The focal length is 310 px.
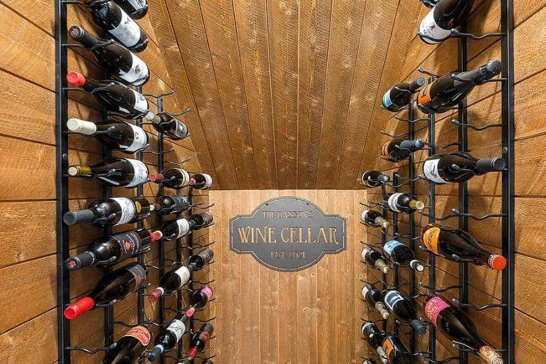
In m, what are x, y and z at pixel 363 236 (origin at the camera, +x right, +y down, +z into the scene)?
(0.67, 0.40, 2.19)

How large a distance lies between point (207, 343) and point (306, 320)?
72 centimetres

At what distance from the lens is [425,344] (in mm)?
1358

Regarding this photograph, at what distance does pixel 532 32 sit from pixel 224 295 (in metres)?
2.17

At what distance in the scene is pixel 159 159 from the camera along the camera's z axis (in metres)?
1.54

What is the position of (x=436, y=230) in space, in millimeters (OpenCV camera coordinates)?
(577, 173, 1047)

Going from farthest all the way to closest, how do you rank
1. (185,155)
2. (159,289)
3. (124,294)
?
(185,155) > (159,289) > (124,294)

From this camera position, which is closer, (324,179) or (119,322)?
(119,322)

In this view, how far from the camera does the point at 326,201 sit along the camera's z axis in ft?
7.43

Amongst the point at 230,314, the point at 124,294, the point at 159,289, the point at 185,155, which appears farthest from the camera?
the point at 230,314

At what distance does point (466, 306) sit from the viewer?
971 millimetres

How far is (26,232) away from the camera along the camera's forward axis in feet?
2.58

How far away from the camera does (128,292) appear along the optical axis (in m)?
1.09

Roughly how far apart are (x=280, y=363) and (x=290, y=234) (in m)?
0.92

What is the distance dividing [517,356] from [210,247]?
6.04ft

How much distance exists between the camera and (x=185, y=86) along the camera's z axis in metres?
1.72

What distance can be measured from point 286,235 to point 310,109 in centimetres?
96

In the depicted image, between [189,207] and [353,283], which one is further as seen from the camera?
[353,283]

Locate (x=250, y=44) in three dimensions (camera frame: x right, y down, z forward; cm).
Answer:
(-11, -69, 157)

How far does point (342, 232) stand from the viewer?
7.30ft

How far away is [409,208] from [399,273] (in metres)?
0.54

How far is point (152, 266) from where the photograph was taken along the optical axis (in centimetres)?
127

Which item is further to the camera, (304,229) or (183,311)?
(304,229)
